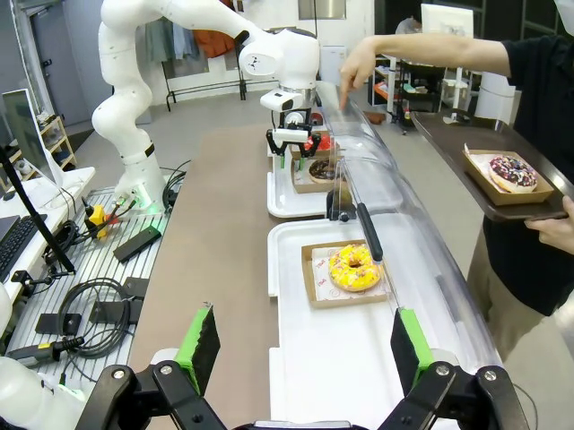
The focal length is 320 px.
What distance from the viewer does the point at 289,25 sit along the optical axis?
3784 mm

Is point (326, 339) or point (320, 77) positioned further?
point (320, 77)

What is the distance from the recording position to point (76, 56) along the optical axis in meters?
3.410

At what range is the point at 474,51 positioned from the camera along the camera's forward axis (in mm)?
526

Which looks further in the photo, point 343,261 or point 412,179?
point 412,179

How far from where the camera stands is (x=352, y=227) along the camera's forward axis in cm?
64.8

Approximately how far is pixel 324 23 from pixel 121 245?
13.584ft

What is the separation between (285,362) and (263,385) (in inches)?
1.89

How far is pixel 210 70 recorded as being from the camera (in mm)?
4075

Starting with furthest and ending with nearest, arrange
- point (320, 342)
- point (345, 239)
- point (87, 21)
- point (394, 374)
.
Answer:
point (87, 21)
point (345, 239)
point (320, 342)
point (394, 374)

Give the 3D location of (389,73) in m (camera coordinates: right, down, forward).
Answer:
(1.057, -1.555, 3.010)

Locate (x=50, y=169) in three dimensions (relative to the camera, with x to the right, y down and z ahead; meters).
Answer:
(-0.768, -0.175, 0.844)

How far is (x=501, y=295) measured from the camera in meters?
0.724

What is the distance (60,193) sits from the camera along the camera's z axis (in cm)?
106.4

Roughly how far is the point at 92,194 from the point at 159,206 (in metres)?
0.376

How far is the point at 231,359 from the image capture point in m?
0.466

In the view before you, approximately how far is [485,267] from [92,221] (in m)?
1.209

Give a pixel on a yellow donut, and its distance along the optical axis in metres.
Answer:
(355, 267), 0.554 metres
